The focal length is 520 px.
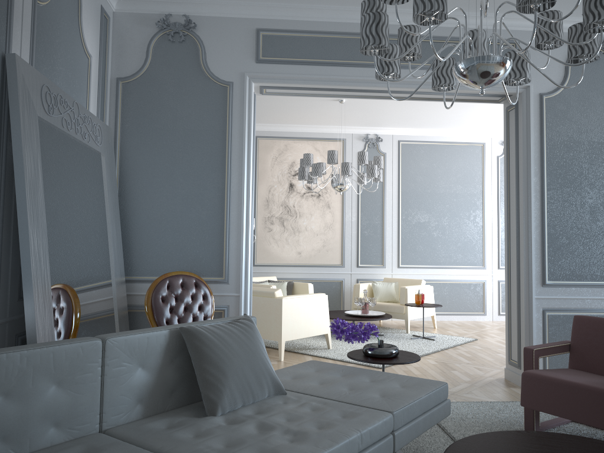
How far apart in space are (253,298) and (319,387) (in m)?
2.64

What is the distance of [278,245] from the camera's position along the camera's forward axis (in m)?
7.35

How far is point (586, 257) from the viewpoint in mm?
3874

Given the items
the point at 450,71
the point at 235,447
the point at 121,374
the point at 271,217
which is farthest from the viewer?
the point at 271,217

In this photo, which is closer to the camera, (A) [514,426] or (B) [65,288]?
(B) [65,288]

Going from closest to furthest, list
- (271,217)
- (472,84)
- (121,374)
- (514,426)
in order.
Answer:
(121,374) → (472,84) → (514,426) → (271,217)

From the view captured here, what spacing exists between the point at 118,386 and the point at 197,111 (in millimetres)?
2338

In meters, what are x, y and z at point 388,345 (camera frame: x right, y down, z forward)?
(0.50, 0.73, 3.00)

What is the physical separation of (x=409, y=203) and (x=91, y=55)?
5174 mm

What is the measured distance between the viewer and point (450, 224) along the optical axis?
7.55 meters

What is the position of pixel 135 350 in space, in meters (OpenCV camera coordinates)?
(-0.60, 0.48, 1.89)

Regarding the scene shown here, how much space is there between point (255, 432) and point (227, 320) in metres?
0.59

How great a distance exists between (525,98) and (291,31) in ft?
5.98

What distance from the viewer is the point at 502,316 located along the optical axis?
7.52 m

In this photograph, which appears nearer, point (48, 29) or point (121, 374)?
point (121, 374)

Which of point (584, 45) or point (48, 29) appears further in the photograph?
point (48, 29)

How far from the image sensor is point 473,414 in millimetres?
3151

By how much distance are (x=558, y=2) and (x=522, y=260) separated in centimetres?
185

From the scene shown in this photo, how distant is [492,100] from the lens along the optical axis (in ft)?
13.6

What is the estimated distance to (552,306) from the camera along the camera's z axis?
3833 millimetres

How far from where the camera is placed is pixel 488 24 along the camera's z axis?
392cm

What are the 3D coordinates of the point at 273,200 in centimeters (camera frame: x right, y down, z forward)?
(-40, -24, 739)

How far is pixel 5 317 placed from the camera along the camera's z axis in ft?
7.39
